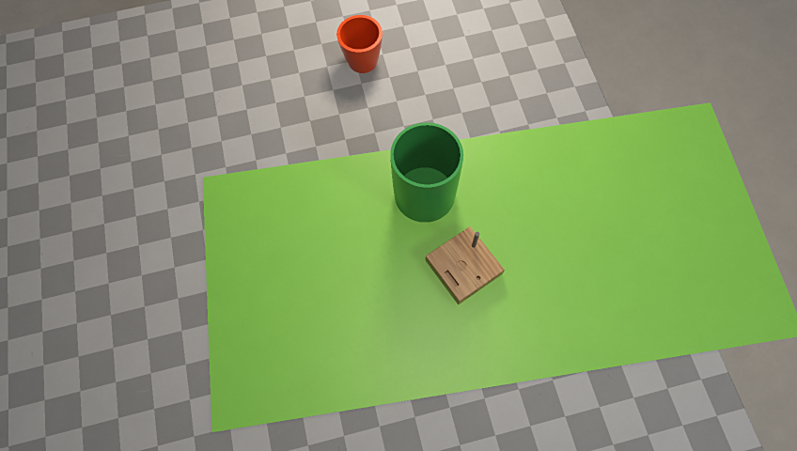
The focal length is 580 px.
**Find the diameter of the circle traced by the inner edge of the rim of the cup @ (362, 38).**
5 centimetres

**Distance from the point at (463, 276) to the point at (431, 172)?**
15 centimetres

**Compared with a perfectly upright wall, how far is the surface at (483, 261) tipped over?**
90°

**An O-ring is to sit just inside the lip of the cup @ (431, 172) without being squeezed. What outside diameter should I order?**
8 centimetres

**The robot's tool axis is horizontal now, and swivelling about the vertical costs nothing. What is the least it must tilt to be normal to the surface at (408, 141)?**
0°

